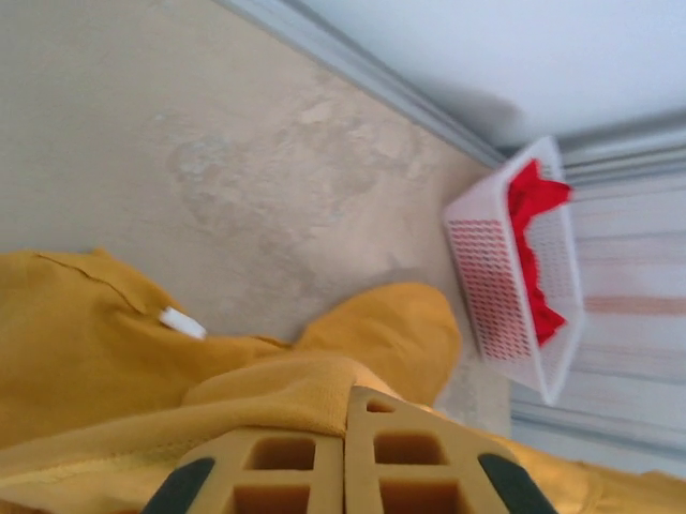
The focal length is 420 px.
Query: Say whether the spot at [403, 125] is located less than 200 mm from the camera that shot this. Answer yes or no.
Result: No
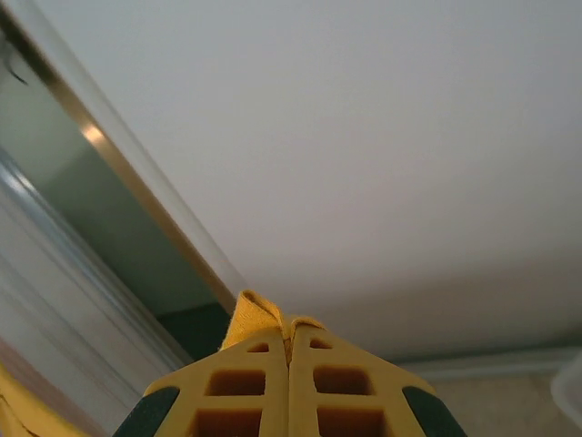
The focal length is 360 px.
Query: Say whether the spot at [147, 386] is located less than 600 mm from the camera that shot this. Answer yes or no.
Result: No
